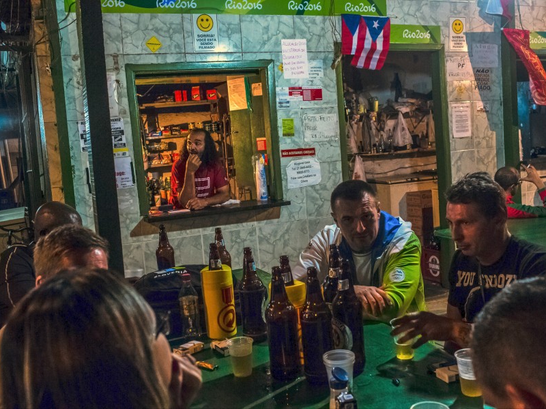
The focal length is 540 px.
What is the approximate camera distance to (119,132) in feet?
16.5

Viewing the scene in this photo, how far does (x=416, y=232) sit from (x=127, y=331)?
6755 millimetres

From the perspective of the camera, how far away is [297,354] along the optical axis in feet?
6.64

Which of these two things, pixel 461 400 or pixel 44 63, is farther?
pixel 44 63

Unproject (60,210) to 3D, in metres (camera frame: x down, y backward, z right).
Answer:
(0.04, -3.36, -1.32)

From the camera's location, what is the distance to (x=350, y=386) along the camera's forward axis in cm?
179

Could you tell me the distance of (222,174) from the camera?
5985 mm

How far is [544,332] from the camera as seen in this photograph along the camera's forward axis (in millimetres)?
1013

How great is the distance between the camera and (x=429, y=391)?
71.6 inches

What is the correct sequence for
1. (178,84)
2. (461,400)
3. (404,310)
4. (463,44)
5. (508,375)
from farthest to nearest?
(178,84) → (463,44) → (404,310) → (461,400) → (508,375)

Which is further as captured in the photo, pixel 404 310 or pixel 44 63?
pixel 44 63

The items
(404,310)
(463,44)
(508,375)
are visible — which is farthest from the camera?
(463,44)

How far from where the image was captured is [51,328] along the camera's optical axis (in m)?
1.04

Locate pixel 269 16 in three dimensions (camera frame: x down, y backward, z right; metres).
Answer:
(-1.88, -5.41, -0.03)

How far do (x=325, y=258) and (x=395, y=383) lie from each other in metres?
1.50

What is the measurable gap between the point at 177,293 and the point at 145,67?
3033 millimetres

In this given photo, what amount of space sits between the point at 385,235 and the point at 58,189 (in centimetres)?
341

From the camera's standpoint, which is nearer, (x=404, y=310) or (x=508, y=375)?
(x=508, y=375)

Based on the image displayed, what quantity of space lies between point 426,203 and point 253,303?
5.40m

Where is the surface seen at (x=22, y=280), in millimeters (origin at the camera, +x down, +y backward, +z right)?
(444, -3173, -1465)

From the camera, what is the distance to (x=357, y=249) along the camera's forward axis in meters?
3.12

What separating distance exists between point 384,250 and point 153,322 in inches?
79.9

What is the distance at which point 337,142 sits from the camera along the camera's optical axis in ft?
18.9
